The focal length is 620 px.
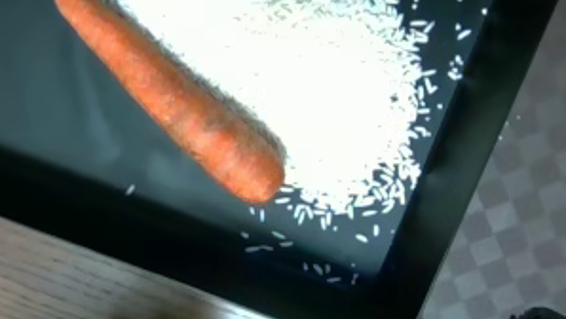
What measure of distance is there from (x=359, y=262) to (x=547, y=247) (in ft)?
0.279

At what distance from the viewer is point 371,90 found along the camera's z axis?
28.6 centimetres

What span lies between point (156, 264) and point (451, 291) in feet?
0.451

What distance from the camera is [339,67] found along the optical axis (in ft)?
0.931

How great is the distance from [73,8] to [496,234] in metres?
0.218

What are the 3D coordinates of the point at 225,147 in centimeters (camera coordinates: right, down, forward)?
(-2.6, -0.6, 26.6)

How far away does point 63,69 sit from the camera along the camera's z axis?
281 millimetres

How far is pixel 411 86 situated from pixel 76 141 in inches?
6.24

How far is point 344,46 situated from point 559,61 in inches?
3.66

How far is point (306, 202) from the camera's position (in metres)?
0.296

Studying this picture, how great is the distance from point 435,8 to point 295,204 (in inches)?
4.28

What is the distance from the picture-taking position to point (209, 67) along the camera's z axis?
282mm

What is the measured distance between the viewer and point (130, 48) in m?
0.267

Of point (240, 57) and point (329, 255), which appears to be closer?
point (240, 57)

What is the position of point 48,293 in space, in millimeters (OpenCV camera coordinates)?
(-119, 68, 303)

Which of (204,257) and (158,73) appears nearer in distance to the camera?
(158,73)

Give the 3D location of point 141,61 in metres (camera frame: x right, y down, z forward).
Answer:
(-0.063, -0.043, 0.267)

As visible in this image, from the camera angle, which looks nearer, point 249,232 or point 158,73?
point 158,73

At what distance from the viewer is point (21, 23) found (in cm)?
27.7

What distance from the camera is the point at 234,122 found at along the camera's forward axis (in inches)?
10.71

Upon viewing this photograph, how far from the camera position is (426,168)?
0.965 feet
